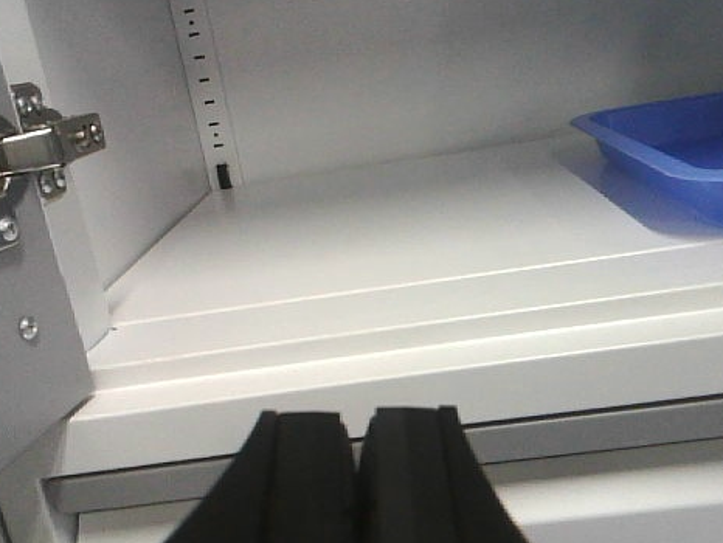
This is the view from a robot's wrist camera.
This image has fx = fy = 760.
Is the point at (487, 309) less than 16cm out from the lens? no
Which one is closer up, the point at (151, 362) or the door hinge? door hinge
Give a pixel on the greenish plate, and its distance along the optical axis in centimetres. not in this picture
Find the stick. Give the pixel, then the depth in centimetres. can't see any stick
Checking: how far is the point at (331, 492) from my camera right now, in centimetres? 9.6
